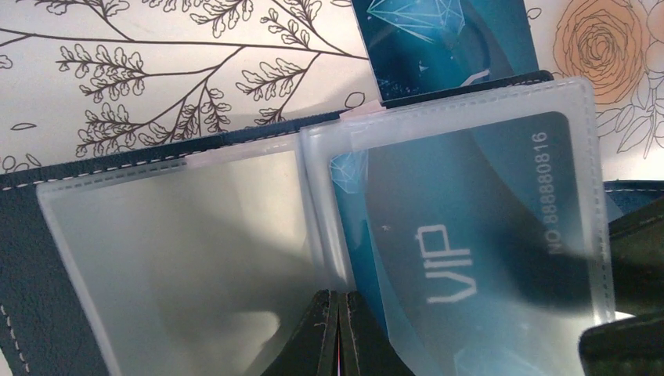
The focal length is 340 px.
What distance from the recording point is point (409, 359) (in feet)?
0.299

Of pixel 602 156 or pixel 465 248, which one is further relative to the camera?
pixel 602 156

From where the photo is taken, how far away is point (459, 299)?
0.084 metres

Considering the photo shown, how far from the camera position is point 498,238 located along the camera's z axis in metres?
0.079

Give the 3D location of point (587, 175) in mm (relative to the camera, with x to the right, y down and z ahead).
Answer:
(54, -2, 71)

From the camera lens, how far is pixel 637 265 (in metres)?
0.072

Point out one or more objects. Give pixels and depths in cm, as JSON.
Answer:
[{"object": "loose teal card", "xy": [446, 39], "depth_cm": 10.0}, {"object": "teal VIP card", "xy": [470, 235], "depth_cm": 8.0}, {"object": "navy cover", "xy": [23, 274], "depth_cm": 8.2}]

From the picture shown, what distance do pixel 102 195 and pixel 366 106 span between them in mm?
72

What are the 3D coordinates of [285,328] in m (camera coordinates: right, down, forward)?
(-0.013, 0.040, 0.094)

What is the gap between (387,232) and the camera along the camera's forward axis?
0.283 feet

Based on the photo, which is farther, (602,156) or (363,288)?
(602,156)

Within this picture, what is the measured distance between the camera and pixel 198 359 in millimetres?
91

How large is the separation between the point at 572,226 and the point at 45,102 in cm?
12.5

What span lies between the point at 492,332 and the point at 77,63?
4.76 inches

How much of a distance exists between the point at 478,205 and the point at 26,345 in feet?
0.378

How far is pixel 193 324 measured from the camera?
90 millimetres

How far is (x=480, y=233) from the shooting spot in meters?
0.080
